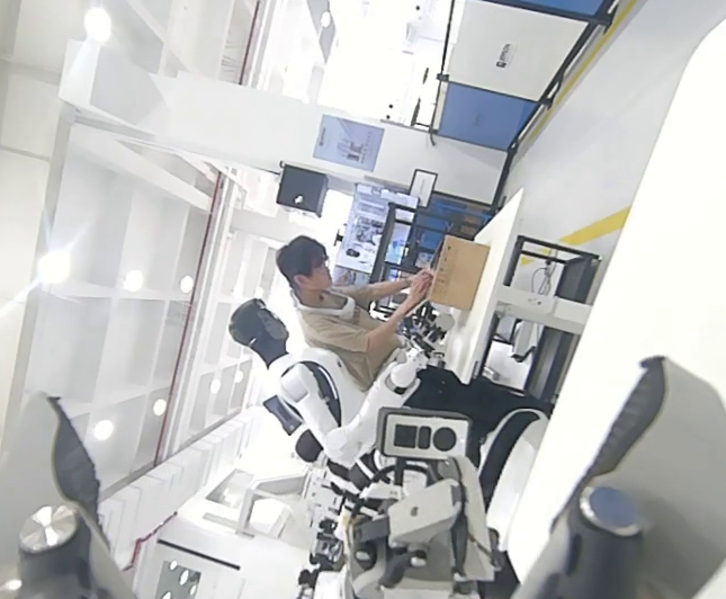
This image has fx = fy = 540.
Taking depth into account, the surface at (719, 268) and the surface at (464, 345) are 1.4 m apart.
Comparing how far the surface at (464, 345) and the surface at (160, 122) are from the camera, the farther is the surface at (160, 122).
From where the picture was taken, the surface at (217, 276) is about 5.8 m away.
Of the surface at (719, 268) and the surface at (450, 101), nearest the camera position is the surface at (719, 268).
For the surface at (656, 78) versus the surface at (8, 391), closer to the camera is the surface at (656, 78).
